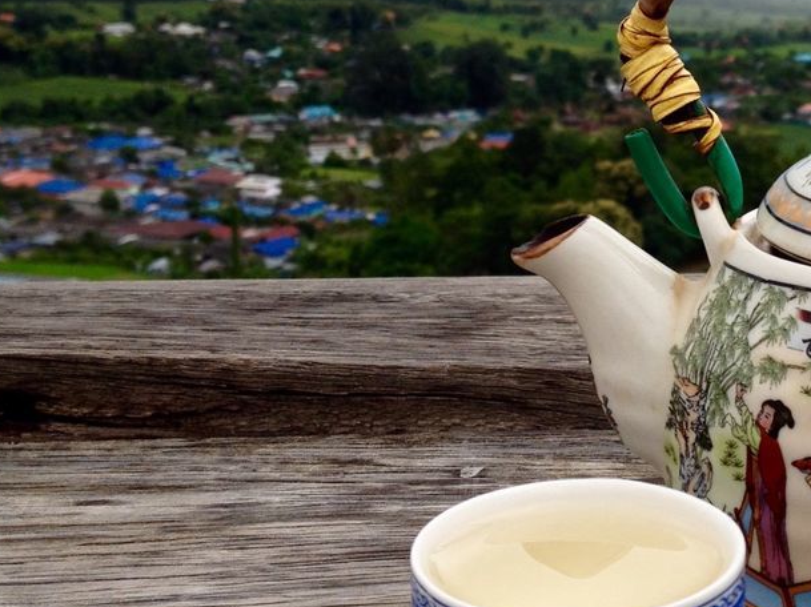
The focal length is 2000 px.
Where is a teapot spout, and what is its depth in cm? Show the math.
Position in the image: (615, 322)
Endpoints: (574, 217), (666, 469)
Size in the image = √((666 − 574)² + (469 − 217)²) = 268 px
Actual size ≈ 6.4 cm
Distance = focal length × actual size / size in the image = 2000 × 6.4 / 268 = 47.8 cm
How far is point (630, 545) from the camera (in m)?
0.40
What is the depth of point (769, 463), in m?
0.43
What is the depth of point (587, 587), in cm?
39.3
